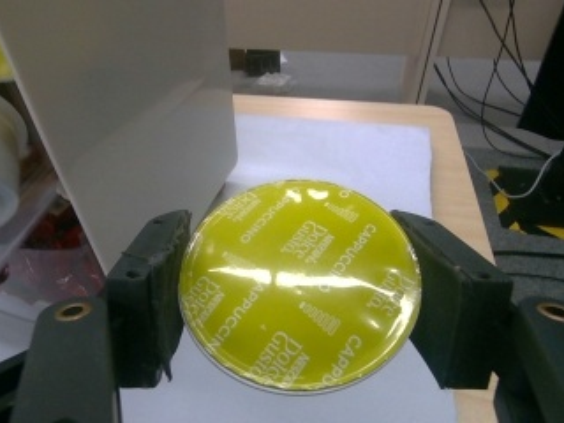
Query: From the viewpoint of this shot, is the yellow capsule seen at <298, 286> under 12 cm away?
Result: Yes
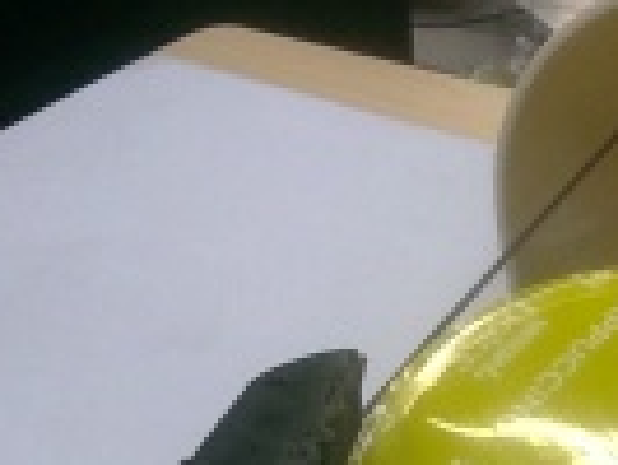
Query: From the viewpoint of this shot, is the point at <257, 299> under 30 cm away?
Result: No
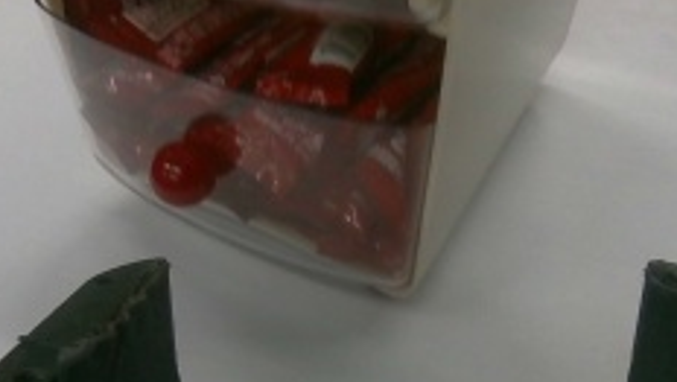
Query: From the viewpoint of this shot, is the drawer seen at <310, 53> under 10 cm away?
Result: No
